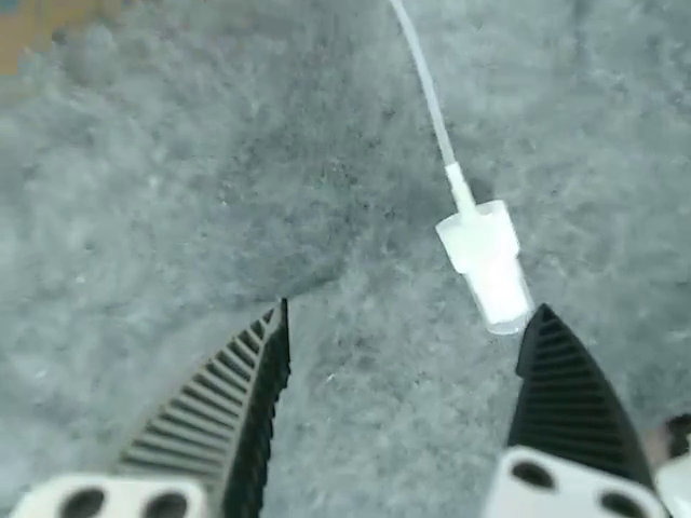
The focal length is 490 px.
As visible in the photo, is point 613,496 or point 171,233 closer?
point 613,496

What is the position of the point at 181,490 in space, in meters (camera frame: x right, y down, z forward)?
(-0.024, 0.033, 0.071)

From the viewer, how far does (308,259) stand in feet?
0.522

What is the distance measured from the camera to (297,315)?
0.160 m

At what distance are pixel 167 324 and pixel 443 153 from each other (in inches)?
4.14

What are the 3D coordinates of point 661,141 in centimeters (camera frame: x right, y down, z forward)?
(10.8, -4.1, 16.7)

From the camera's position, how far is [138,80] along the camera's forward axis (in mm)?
151

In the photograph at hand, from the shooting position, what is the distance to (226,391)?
3.89 inches

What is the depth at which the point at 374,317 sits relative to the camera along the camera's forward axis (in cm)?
16.2

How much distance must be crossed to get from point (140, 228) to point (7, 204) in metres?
0.040

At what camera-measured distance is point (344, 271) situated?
160 millimetres

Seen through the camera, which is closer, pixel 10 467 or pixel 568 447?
pixel 568 447

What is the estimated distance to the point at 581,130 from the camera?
164 mm

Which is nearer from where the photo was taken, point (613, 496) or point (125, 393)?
point (613, 496)

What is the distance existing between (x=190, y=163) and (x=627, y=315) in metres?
0.158

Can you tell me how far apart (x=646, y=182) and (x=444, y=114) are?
74 mm

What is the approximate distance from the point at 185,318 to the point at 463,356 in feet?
0.306

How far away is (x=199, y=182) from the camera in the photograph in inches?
6.08

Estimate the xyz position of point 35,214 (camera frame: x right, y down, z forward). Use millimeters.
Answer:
(-95, -15, 150)

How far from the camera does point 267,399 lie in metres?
0.108

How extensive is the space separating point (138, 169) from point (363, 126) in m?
0.072
